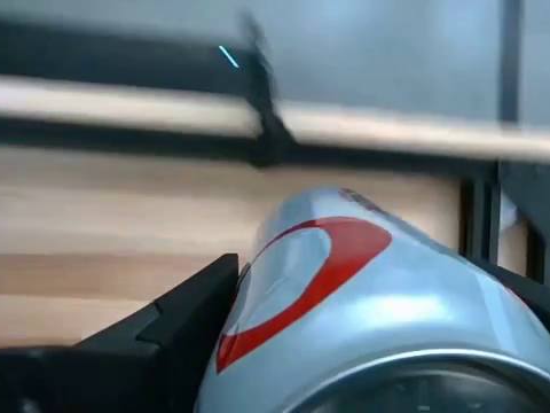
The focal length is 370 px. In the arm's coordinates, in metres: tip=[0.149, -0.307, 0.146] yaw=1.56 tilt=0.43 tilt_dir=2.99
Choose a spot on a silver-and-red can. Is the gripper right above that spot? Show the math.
Silver-and-red can: pixel (377, 299)
Where the gripper would land: (362, 269)
Error right in the image: about -0.005 m (as if seen from straight overhead; perspective puts the point's pixel right of the landing spot)
Error up in the image: about 0.000 m
Image right, in the arm's axes = (cos(yaw), sin(yaw)) = (cos(1.56), sin(1.56)) = (0.011, 1.000)
Image up, in the arm's axes = (-sin(yaw), cos(yaw)) = (-1.000, 0.011)
Move = error right * image right + error up * image up = -0.005 * (0.011, 1.000) + 0.000 * (-1.000, 0.011) = (0.000, -0.005) m
Goal = tip + move = (0.149, -0.307) + (0.000, -0.005) = (0.149, -0.312) m
Length of the move = sqrt(0.000^2 + (-0.005)^2) = 0.005 m
Lined up (within 0.02 m)? 0.005 < 0.02, so yes
